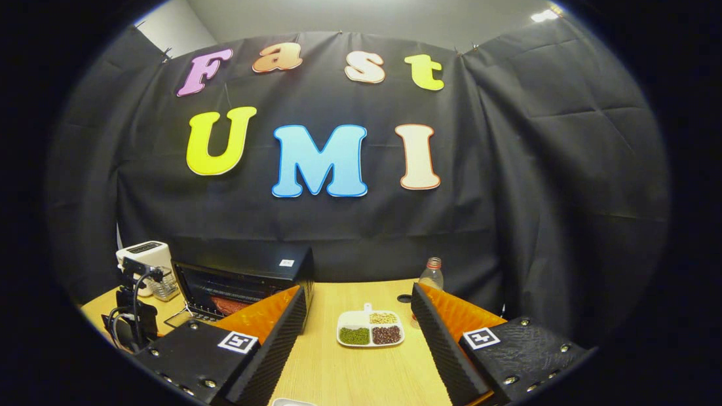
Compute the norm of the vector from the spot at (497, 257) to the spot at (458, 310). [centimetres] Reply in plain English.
The estimated distance from the spot at (458, 310) to the spot at (497, 257) is 81.1 cm.
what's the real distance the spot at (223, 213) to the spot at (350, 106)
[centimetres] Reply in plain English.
The straight-line distance between the spot at (223, 213) and the spot at (350, 106) is 65.5 cm.
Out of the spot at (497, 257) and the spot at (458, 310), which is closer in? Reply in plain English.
Of the spot at (497, 257) and the spot at (458, 310), the one in front from the camera's view is the spot at (458, 310).
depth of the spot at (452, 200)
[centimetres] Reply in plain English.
The camera is separated from the spot at (452, 200) by 75.2 cm.
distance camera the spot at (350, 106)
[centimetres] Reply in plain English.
By my estimate, the spot at (350, 106) is 71.7 cm from the camera.
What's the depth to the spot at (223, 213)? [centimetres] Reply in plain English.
Seen from the camera, the spot at (223, 213) lies at a depth of 65.4 cm.
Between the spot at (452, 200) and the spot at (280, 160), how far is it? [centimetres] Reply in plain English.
A string stretched from the spot at (280, 160) to the spot at (452, 200) would measure 64.9 cm.
